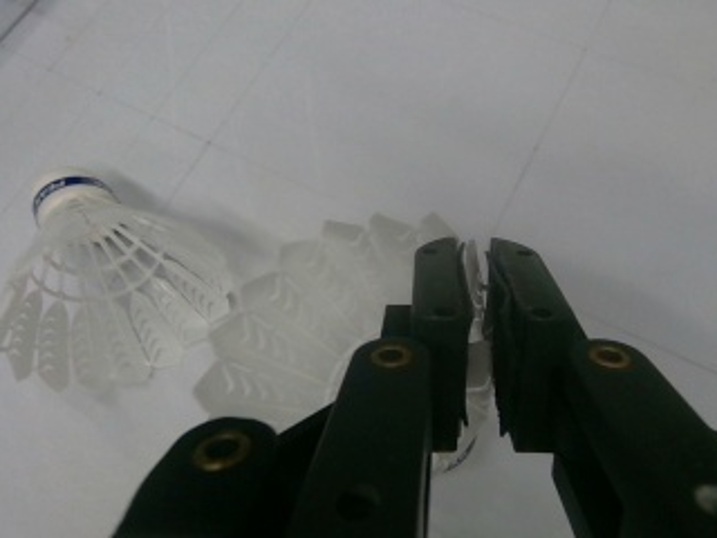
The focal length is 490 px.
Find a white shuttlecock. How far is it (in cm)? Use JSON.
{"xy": [119, 281], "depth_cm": 18.0}
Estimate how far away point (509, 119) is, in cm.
19.0
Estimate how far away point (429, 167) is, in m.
0.19
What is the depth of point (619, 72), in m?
0.19
